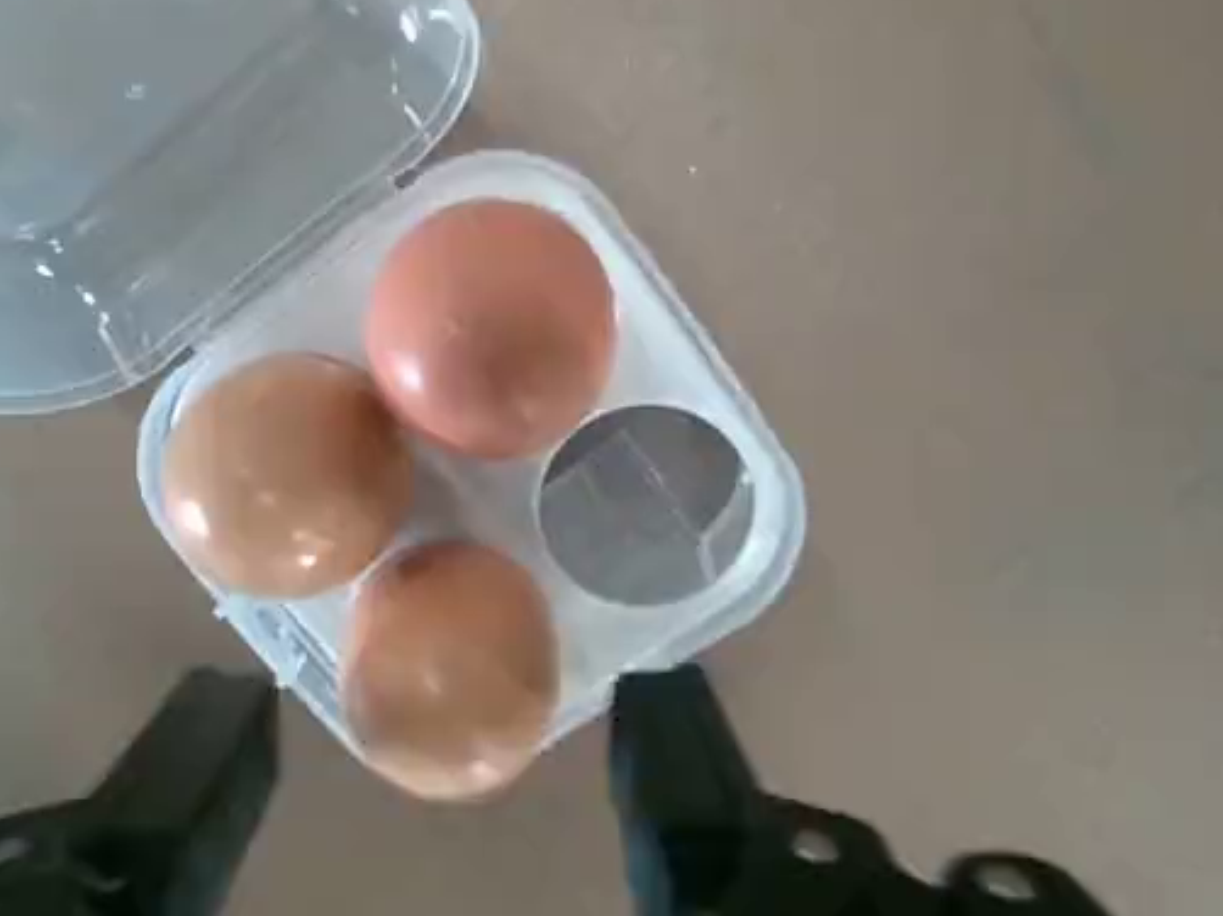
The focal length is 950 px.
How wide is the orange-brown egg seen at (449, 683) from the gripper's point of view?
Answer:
3.7 cm
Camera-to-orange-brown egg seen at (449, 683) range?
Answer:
15.5 cm
